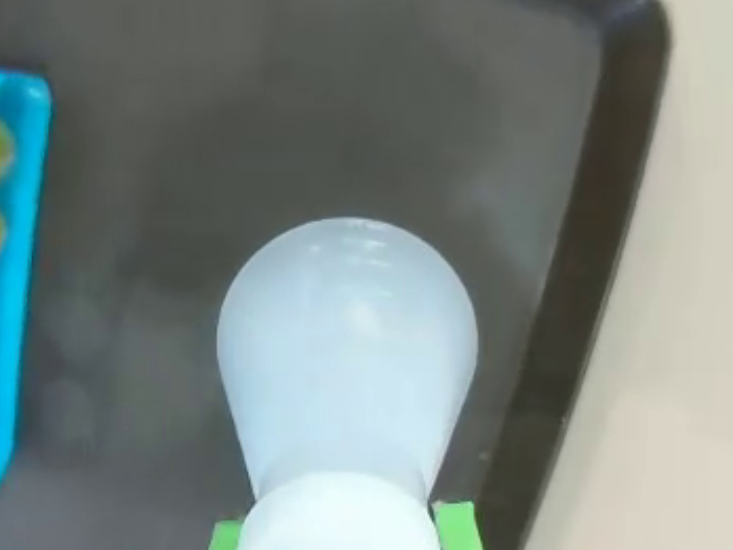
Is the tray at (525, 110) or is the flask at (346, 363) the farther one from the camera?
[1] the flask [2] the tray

2

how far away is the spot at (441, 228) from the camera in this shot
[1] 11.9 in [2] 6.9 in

1

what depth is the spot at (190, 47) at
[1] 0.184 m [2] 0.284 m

2

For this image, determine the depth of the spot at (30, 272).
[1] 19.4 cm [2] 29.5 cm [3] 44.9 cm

2

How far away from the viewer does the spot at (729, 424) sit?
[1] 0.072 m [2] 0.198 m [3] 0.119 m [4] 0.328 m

4

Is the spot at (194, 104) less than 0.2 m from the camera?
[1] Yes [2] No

2

